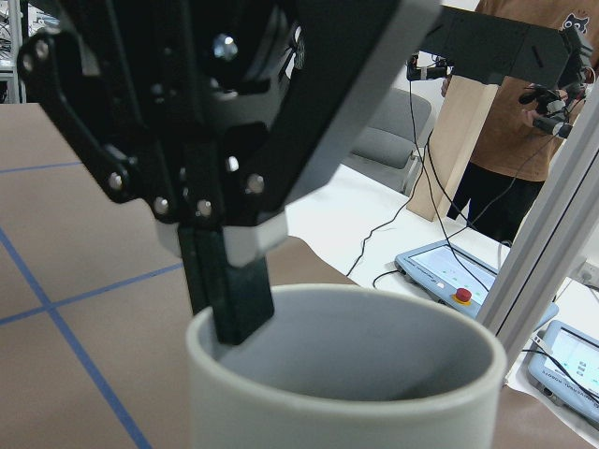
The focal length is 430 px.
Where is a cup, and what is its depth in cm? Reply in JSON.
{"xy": [352, 367], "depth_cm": 17.0}
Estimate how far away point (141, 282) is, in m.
0.607
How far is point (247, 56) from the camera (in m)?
0.128
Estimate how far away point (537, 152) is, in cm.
141.0
